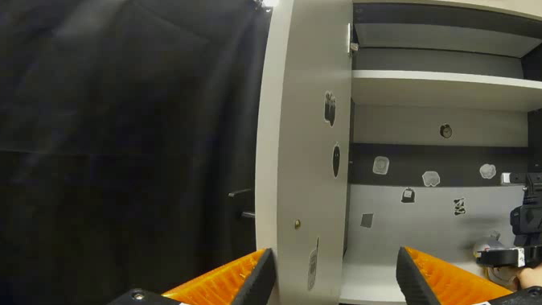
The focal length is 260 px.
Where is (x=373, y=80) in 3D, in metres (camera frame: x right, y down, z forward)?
(0.170, -0.140, 0.395)

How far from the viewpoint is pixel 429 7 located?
13.39 inches

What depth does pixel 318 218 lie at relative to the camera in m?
0.229

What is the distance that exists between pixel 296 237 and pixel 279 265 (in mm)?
33

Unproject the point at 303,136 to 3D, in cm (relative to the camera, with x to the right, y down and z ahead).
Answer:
(2.3, -1.3, 18.3)

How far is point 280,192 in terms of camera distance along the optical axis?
0.149 meters

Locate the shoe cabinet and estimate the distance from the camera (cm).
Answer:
(455,86), 35.0 cm

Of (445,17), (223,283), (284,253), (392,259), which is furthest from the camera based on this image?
(392,259)

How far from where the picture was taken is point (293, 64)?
157 millimetres

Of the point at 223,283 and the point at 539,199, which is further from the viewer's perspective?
the point at 539,199

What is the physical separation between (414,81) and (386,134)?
256 mm

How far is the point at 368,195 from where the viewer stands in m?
0.617

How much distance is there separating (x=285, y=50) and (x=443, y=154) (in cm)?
59.2

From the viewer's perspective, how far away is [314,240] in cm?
21.9

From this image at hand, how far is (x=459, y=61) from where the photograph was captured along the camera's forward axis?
1.713ft

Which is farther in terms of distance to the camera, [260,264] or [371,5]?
[371,5]

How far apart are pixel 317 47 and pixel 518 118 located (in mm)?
677

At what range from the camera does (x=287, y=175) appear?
0.158 m
